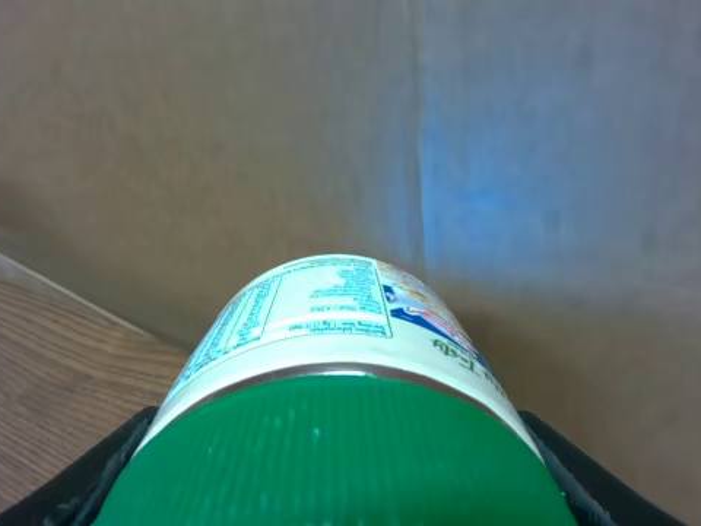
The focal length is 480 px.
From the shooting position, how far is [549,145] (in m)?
0.14

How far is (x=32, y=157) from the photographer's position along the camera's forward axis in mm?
345

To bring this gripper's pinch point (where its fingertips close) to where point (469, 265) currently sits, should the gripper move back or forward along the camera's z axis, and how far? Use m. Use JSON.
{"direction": "forward", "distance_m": 0.083}

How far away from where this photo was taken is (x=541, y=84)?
131 millimetres

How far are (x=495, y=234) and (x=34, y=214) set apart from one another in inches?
15.66

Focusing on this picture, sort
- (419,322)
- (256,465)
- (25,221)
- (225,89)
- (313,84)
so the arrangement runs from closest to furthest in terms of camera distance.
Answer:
(256,465), (419,322), (313,84), (225,89), (25,221)

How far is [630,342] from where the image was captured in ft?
0.52

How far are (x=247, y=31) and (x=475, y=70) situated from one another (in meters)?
0.09

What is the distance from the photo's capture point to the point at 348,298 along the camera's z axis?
88mm

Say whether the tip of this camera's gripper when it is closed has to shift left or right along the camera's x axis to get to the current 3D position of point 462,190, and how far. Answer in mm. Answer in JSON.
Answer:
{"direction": "right", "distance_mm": 39}

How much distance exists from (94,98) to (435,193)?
20.5 cm

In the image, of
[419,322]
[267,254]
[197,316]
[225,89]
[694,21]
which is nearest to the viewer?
[419,322]

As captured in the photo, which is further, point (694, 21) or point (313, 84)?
point (313, 84)

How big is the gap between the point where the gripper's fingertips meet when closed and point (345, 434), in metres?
0.04

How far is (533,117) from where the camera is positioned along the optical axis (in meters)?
0.14

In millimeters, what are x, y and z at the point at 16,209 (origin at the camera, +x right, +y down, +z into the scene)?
(-299, -48, 420)

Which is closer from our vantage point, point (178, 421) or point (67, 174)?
point (178, 421)

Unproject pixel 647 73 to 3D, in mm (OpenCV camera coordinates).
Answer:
(74, -47, 117)

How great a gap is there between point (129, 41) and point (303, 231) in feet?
0.39

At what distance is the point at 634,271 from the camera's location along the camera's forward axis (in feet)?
0.48

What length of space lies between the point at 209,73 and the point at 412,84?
0.10 metres

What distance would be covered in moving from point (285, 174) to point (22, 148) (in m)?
0.26

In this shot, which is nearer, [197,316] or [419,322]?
[419,322]

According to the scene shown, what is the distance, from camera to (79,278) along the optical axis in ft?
1.35

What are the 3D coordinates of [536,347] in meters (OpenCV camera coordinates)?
(0.071, 0.032, 0.182)

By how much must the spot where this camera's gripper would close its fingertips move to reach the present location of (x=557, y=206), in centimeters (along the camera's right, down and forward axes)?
(6.5, -5.2, 5.3)

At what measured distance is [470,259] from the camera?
177mm
